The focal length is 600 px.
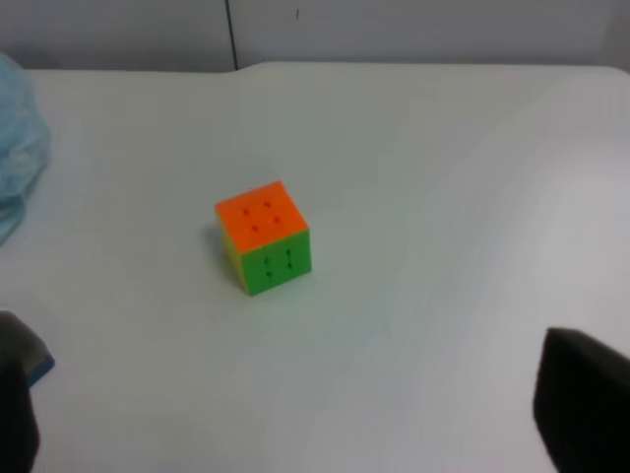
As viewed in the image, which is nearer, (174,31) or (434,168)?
(434,168)

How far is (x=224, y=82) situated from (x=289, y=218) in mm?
259

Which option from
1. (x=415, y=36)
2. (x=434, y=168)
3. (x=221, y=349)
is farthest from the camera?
(x=415, y=36)

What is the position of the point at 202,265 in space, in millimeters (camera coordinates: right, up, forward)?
(-94, -13, 480)

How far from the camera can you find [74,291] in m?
0.47

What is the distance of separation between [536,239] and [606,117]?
0.596 ft

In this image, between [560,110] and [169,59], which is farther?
[169,59]

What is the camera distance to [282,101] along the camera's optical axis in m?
0.61

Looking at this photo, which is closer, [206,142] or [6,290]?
[6,290]

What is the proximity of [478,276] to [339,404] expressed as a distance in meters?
0.15

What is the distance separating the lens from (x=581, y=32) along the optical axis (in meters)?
0.66

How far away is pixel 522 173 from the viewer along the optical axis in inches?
21.03

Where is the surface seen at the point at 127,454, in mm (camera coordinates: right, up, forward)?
(-122, -130, 386)

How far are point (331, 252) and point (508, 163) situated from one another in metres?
0.19

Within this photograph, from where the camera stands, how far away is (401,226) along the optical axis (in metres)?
0.50

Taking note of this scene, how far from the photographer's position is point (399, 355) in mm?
424

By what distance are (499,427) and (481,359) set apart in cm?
4.9

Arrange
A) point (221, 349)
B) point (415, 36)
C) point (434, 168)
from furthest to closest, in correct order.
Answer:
point (415, 36) → point (434, 168) → point (221, 349)

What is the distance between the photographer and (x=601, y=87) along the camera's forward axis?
0.61 meters

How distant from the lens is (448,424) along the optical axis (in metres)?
0.39

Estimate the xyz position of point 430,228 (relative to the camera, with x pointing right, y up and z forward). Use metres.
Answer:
(0.090, 0.017, 0.496)

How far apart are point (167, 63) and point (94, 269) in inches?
12.56

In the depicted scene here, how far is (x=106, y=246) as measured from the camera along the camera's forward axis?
49.6 cm
